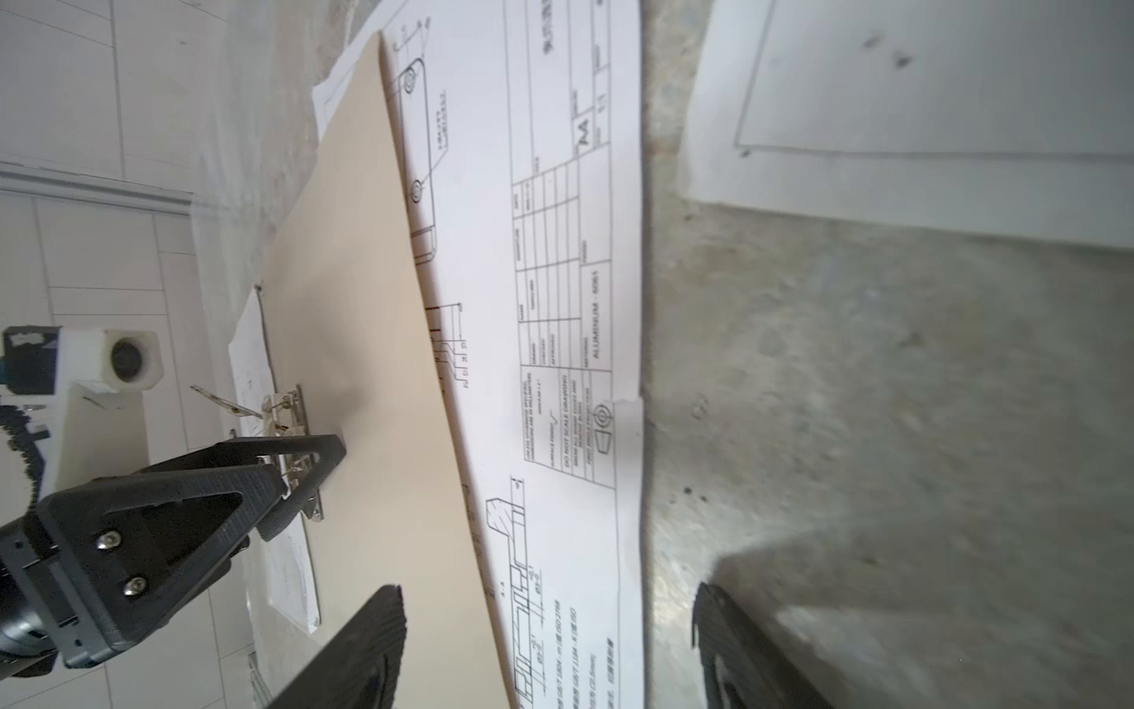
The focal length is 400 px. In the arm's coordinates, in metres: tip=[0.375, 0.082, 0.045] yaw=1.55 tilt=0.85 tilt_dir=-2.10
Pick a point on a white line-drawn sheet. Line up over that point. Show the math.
White line-drawn sheet: at (514, 80)
Where the gripper would land: (616, 557)
Error right in the image ≈ -0.035 m
Error up in the image ≈ 0.133 m
Image right, in the arm's axes = (cos(yaw), sin(yaw)) = (cos(1.55), sin(1.55)) = (0.021, 1.000)
Image up, in the arm's axes = (-sin(yaw), cos(yaw)) = (-1.000, 0.021)
Move = error right · image right + error up · image up = -0.035 · (0.021, 1.000) + 0.133 · (-1.000, 0.021) = (-0.134, -0.032) m
New position = tip + move = (0.375, 0.082) + (-0.134, -0.032) = (0.241, 0.050) m
Length of the move = √((-0.134)² + (-0.032)²) = 0.138 m
Lined up to begin with (within 0.02 m)? 0.138 ≥ 0.02, so no
